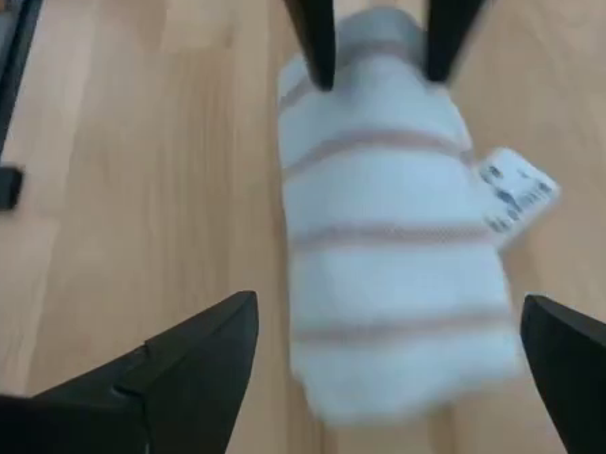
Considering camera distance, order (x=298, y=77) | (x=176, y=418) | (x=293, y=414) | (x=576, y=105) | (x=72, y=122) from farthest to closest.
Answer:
(x=72, y=122)
(x=576, y=105)
(x=293, y=414)
(x=298, y=77)
(x=176, y=418)

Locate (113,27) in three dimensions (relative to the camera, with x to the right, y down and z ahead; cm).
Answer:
(-11.8, -12.6, 29.2)

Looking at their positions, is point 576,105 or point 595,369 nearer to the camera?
point 595,369

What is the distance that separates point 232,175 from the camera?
0.754 ft

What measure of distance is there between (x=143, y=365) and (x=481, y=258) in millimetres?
98

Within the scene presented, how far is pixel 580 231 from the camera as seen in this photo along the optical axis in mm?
180

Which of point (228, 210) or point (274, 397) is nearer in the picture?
point (274, 397)

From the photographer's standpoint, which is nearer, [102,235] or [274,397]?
[274,397]

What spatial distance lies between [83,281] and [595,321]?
0.712 ft

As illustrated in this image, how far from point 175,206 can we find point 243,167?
39 millimetres

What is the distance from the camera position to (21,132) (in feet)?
0.893

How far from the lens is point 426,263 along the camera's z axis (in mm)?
127

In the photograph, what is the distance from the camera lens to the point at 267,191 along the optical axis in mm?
222

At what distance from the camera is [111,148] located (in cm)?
25.4

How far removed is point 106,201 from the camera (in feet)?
0.788

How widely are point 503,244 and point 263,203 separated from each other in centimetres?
11.4

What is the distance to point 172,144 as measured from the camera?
0.246 meters

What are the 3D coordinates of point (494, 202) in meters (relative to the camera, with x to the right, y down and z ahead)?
(0.088, -0.011, 0.193)

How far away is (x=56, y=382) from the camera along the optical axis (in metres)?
0.206

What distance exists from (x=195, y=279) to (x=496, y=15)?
0.215m

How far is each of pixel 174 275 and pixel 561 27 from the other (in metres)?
0.240

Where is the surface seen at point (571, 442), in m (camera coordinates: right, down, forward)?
(0.053, 0.043, 0.080)

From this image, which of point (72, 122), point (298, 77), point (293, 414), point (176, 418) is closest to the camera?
point (176, 418)
